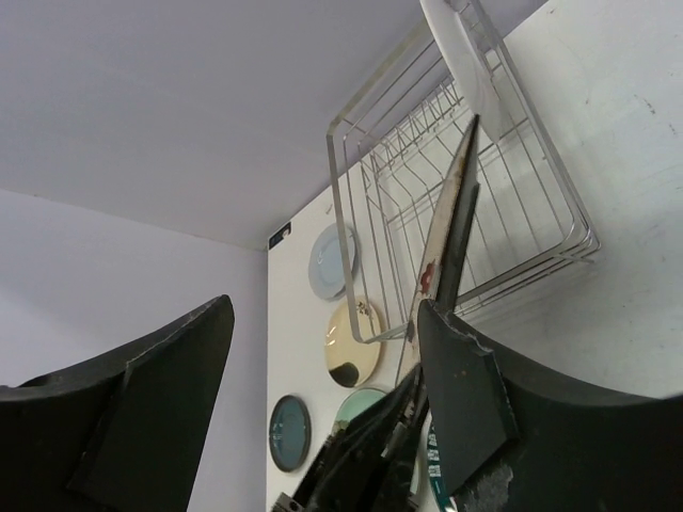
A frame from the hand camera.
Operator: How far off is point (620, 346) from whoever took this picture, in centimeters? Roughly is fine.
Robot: 40 cm
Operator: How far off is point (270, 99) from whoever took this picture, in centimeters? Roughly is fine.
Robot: 70 cm
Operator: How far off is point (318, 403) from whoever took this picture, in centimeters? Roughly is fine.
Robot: 77 cm
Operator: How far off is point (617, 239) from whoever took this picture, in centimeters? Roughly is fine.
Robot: 42 cm
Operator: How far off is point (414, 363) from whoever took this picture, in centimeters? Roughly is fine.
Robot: 30 cm
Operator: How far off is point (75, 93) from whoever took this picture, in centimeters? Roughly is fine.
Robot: 65 cm
